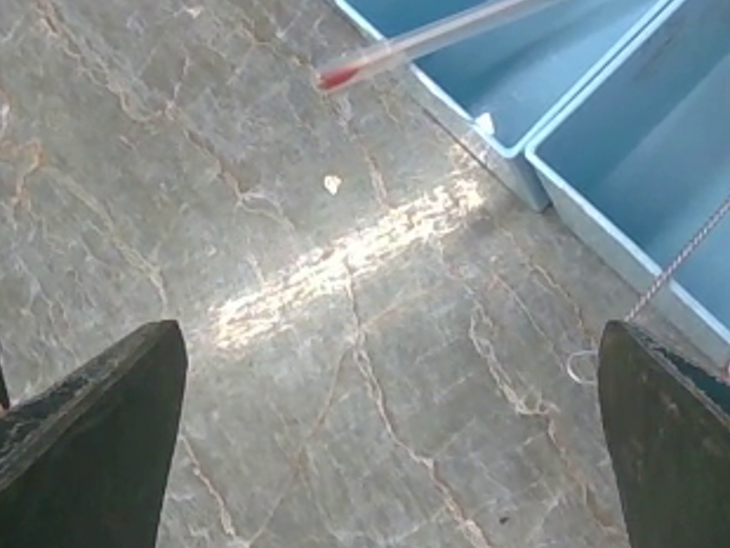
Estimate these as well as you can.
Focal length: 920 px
estimated depth of the spot at pixel (12, 130) = 15.2 inches
closer to camera (the spot at pixel (509, 266) vs the spot at pixel (627, 440)) = The spot at pixel (627, 440)
d_depth(the spot at pixel (166, 156), the spot at pixel (636, 92)) = 4.0 inches
est. distance the spot at pixel (509, 266) to the spot at pixel (627, 440) = 7.0 inches
